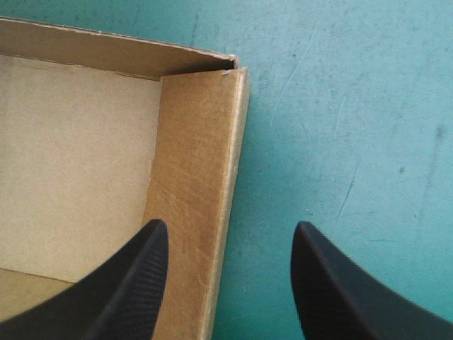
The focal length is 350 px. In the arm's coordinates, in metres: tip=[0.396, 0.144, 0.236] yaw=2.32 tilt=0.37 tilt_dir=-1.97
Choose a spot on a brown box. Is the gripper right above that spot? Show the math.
Brown box: pixel (122, 127)
Going straight down, the gripper lands at: (256, 189)
Error right in the picture: about -0.107 m
Error up in the picture: about 0.046 m
Picture right, in the arm's axes = (cos(yaw), sin(yaw)) = (cos(2.32), sin(2.32)) = (-0.681, 0.732)
Picture up, in the arm's axes = (-sin(yaw), cos(yaw)) = (-0.732, -0.681)
Move = error right * picture right + error up * picture up = -0.107 * (-0.681, 0.732) + 0.046 * (-0.732, -0.681) = (0.039, -0.110) m
Target = tip + move = (0.396, 0.144) + (0.039, -0.110) = (0.435, 0.034) m
Length of the move = sqrt(0.039^2 + (-0.110)^2) = 0.117 m
Lined up (within 0.02 m)? 0.117 >= 0.02, so no
